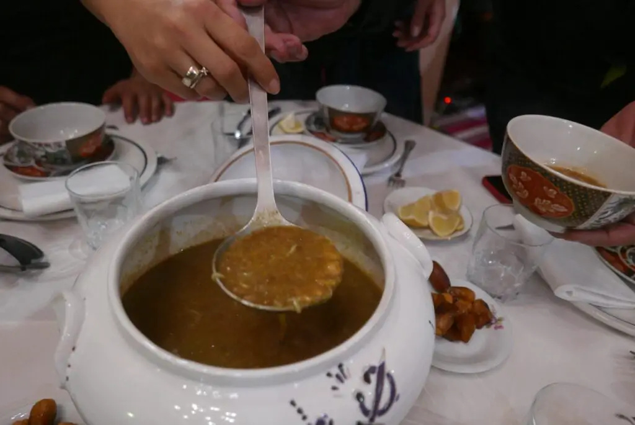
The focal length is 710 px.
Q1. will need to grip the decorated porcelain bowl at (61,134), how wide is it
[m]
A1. My estimate is 0.123m.

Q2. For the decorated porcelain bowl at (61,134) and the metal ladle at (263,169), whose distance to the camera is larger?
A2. That's the decorated porcelain bowl.

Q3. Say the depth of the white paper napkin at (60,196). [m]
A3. It's about 0.855m away.

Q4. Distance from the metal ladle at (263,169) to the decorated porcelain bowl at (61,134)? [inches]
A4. Around 18.5in.

